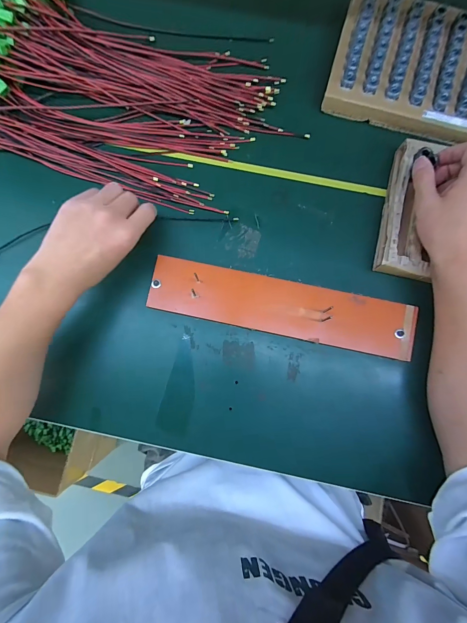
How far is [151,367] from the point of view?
0.36 m

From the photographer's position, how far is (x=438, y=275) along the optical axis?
350 millimetres

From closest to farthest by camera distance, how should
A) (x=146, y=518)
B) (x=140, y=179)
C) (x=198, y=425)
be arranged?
(x=146, y=518), (x=198, y=425), (x=140, y=179)

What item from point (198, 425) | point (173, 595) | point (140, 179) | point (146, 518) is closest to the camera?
point (173, 595)

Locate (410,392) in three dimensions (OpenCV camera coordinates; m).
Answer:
(0.223, 0.105, 0.364)

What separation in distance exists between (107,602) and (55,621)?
29 mm

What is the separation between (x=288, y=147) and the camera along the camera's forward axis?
0.43 metres

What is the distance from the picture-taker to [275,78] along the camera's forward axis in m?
0.44

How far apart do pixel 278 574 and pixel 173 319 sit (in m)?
0.28

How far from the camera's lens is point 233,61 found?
443mm

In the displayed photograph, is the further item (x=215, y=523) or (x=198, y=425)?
(x=198, y=425)

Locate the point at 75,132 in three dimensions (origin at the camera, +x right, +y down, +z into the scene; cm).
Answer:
(-22.4, -25.0, 40.5)

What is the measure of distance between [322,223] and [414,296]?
0.15m

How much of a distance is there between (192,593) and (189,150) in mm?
475

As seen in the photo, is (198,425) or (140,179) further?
(140,179)

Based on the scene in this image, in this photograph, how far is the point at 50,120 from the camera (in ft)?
1.31

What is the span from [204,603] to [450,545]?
0.24m

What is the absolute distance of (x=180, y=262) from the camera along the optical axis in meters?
0.37

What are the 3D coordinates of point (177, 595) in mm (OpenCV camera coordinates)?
(-38, 193, 176)

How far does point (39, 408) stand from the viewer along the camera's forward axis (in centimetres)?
33.0

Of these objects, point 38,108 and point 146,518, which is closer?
point 146,518

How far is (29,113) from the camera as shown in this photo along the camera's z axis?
39.9 centimetres

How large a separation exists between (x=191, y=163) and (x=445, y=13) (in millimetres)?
403
